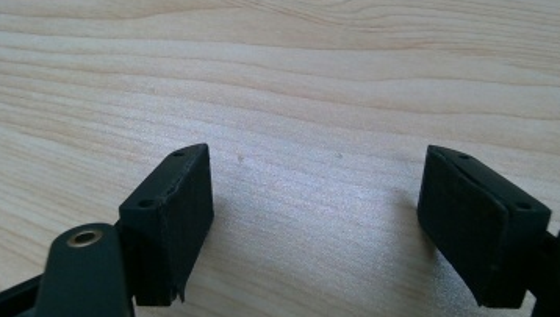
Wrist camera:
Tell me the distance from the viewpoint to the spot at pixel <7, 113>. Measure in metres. It's about 0.13 m away.
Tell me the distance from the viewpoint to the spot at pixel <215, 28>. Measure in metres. It's about 0.15 m away.
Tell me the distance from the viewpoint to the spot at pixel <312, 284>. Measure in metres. It's about 0.09 m away.
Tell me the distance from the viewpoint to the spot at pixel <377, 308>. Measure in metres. It's about 0.09 m away.
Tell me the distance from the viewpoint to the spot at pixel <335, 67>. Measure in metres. It's about 0.13 m away.
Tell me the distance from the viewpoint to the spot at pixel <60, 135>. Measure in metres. It's about 0.12 m away.
